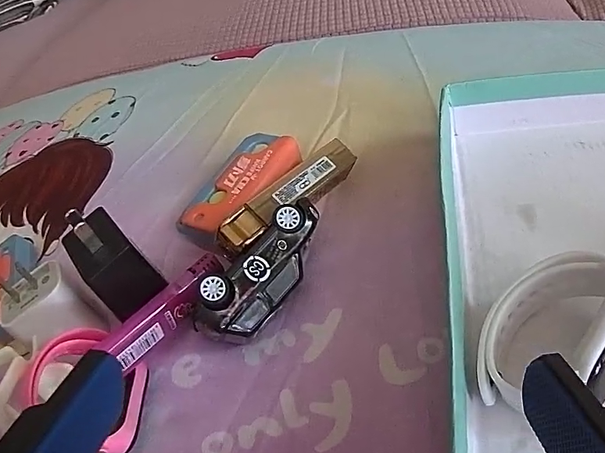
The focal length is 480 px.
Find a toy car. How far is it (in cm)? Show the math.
Position in the image: (238, 298)
Edges: (206, 329), (314, 209)
Apparent size = √((314 - 206)² + (329 - 209)²) = 161 px
Real size ≈ 6.6 cm
Distance = focal length · real size / apparent size = 480 · 6.6 / 161 = 19.7 cm
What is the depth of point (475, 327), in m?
0.168
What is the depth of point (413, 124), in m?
0.260
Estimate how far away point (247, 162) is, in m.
0.247
